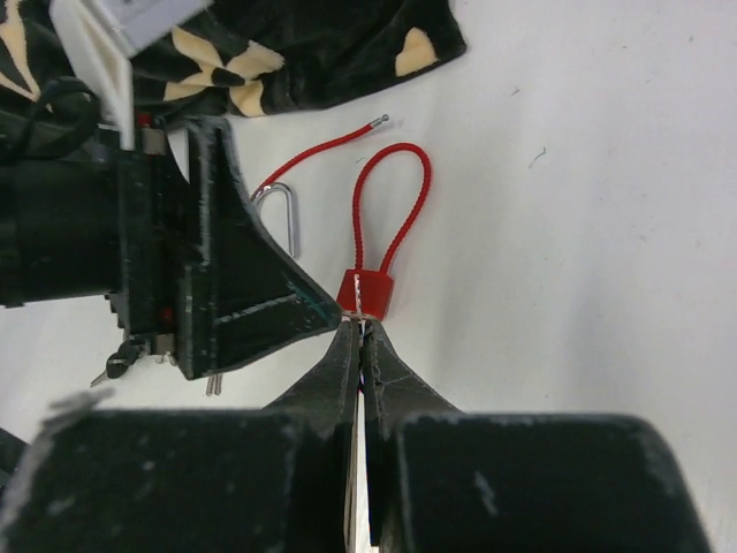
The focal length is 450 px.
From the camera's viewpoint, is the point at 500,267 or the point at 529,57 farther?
the point at 529,57

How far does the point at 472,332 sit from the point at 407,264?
6.7cm

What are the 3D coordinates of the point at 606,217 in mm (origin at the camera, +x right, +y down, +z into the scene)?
(141, -36, 264)

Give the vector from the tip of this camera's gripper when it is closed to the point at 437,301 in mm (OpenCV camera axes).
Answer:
(47, -2, 144)

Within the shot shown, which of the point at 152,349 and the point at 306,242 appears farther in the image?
the point at 306,242

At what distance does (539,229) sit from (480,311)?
0.206 ft

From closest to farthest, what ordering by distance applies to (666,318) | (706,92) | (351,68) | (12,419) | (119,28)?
(119,28) → (666,318) → (706,92) → (351,68) → (12,419)

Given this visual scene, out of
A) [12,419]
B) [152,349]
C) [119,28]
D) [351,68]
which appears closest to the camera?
[119,28]

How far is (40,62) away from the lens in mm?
394

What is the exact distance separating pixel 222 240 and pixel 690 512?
16.9cm

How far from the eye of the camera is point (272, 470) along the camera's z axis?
32 mm

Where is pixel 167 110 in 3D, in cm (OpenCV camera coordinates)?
(-19.6, -16.4, 43.6)

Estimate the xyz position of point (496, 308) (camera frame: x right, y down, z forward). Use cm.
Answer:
(7.9, 1.8, 27.5)

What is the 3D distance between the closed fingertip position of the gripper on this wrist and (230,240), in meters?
0.068

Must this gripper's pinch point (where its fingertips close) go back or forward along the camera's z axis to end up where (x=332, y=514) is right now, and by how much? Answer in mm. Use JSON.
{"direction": "back", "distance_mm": 93}

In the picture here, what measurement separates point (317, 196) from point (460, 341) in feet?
0.562

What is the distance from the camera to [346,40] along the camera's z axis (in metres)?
0.380

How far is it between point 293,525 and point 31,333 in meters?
0.589

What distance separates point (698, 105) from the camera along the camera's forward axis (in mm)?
261

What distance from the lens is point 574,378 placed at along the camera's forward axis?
24.4 centimetres

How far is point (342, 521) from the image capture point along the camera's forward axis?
2.49 inches

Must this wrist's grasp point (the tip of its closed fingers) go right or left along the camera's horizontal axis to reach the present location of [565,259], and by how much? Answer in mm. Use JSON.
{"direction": "right", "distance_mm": 119}

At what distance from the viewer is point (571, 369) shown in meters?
0.246

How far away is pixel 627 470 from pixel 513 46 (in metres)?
0.365

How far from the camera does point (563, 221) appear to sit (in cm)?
27.4

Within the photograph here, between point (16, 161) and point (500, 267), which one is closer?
point (16, 161)

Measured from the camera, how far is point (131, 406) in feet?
1.265
